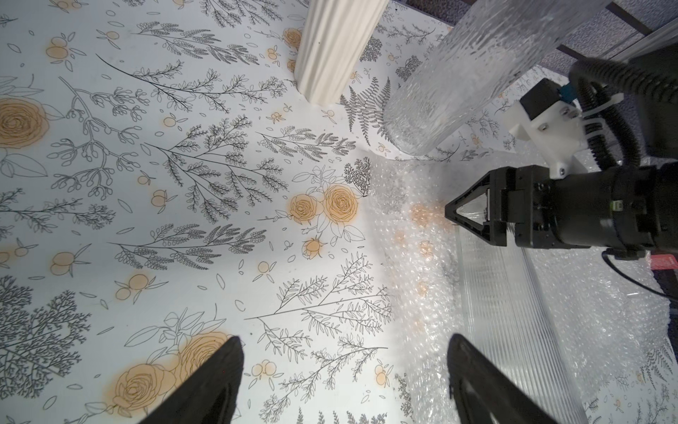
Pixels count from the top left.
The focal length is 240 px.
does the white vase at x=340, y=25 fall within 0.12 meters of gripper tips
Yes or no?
no
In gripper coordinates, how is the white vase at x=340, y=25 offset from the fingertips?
0.002 meters to the left, 0.125 meters up, 0.168 meters forward
